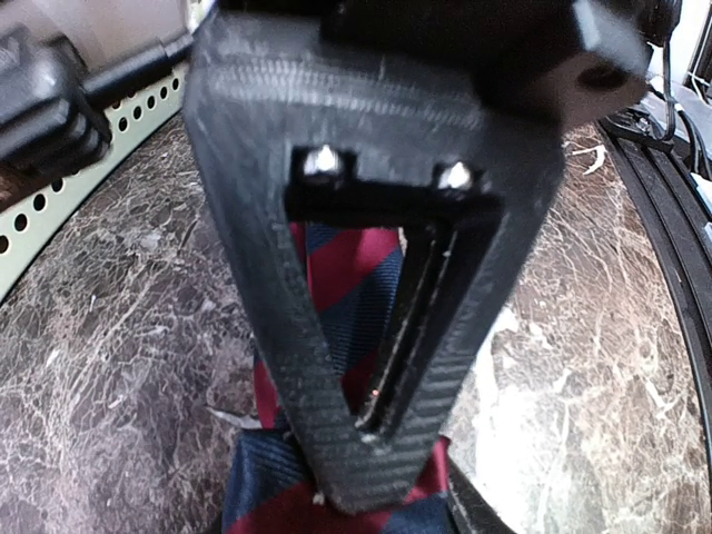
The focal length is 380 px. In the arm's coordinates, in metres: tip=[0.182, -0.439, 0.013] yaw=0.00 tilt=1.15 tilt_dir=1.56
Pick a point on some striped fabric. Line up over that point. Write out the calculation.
Striped fabric: at (273, 495)
Spot straight below the gripper: (355, 470)
Offset right in the image ≈ -0.016 m
Offset up in the image ≈ -0.012 m
Image right, in the arm's axes = (cos(yaw), sin(yaw)) = (cos(0.00), sin(0.00)) = (1.000, 0.000)
Image up, in the arm's axes = (-sin(yaw), cos(yaw)) = (0.000, 1.000)
Move = offset right × image right + offset up × image up = -0.016 × (1.000, 0.000) + (-0.012) × (0.000, 1.000) = (-0.016, -0.012) m
Target = tip + move = (0.182, -0.439) + (-0.016, -0.012) = (0.166, -0.451) m
Distance to move = √((-0.016)² + (-0.012)²) = 0.02000 m
Lined up to begin with (within 0.02 m)? 0.02000 ≥ 0.02, so no
